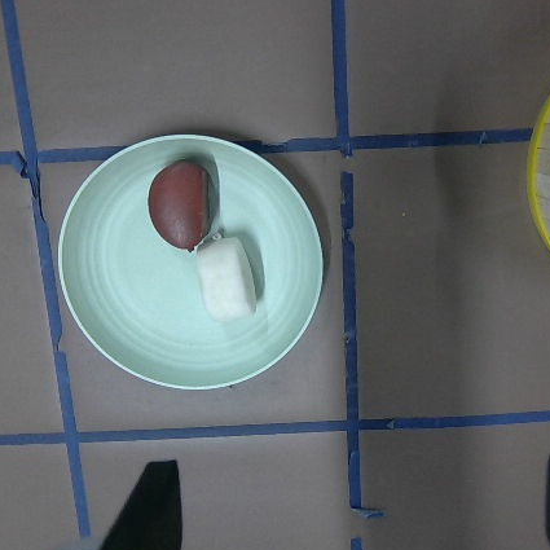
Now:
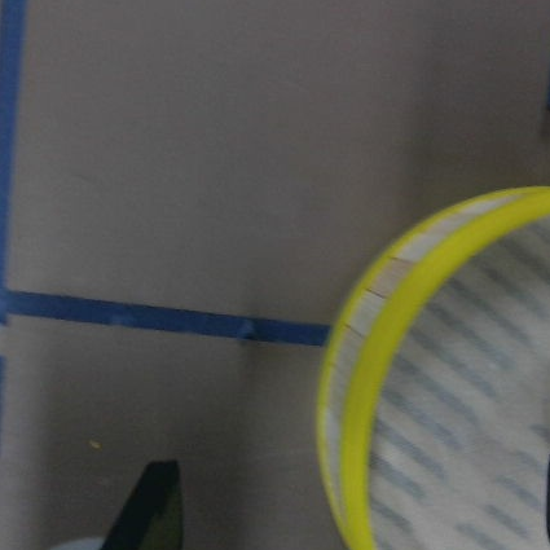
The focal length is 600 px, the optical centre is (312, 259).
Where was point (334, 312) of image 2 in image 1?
[535, 119]
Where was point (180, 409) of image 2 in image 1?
[449, 189]
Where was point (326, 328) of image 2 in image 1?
[531, 129]
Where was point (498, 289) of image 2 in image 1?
out of view
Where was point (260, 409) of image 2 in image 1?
[495, 183]
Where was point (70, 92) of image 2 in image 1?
[367, 14]
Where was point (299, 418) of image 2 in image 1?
[518, 185]
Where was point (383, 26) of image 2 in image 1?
out of view
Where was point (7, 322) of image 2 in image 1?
[352, 155]
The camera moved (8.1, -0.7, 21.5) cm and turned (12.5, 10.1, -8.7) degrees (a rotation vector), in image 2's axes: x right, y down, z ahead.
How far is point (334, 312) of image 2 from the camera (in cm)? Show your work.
Same point in image 1: (535, 119)
Lens distortion: small
With the camera's turn undone = (535, 119) rotated by (-12.5, -10.1, 8.7) degrees = (425, 281)
Shift in x = 425 − 334 = 91 px
Pixels from centre = 425 − 312 = 113 px
Depth = (focal length × move right − pixels from centre × move ahead) ÷ shift = (600 × 8.1 − 113 × 21.5) ÷ 91 = (4860 − 2429.5) ÷ 91 = 2430.5 ÷ 91 = 26.7 cm
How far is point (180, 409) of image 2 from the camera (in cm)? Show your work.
Same point in image 1: (449, 189)
Lens distortion: small
With the camera's turn undone = (449, 189) rotated by (-12.5, -10.1, 8.7) degrees = (340, 334)
Shift in x = 340 − 180 = 160 px
Pixels from centre = 340 − 312 = 28 px
Depth = (focal length × move right − pixels from centre × move ahead) ÷ shift = (600 × 8.1 − 28 × 21.5) ÷ 160 = (4860 − 602) ÷ 160 = 4258 ÷ 160 = 26.6 cm
